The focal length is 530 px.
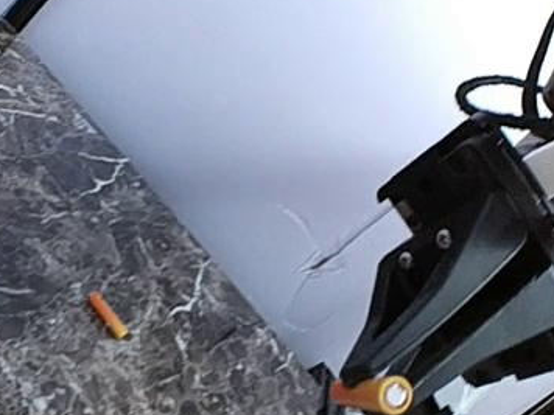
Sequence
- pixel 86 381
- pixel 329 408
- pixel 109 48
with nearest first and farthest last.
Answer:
pixel 86 381, pixel 329 408, pixel 109 48

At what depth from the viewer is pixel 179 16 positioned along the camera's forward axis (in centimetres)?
74.1

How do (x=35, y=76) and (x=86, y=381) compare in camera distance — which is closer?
(x=86, y=381)

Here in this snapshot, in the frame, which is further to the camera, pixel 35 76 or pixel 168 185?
pixel 168 185

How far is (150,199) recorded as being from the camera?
2.185 feet

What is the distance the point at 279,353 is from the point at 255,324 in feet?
0.161

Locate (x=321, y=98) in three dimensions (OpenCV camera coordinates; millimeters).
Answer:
(64, -151, 735)

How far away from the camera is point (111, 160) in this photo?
2.106 feet

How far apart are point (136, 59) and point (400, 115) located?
38.9 cm

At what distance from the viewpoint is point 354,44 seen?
2.361ft

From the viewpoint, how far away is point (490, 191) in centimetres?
17.3

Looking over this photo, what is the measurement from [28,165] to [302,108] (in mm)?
395

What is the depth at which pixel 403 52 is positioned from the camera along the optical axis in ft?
2.342

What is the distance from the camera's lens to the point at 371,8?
2.330 feet

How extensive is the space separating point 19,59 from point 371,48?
47.3 centimetres

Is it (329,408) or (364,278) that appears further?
(364,278)

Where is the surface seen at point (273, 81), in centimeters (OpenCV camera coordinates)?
(-0.2, -17.6, 73.8)

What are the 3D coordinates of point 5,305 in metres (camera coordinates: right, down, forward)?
(-0.180, 0.064, 0.319)

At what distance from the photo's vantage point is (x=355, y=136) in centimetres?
73.7

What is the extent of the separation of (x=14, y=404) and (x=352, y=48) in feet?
2.032

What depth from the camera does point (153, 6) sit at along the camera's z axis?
2.443 ft

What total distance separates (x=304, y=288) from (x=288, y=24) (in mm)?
377

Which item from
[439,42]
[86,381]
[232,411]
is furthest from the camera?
[439,42]
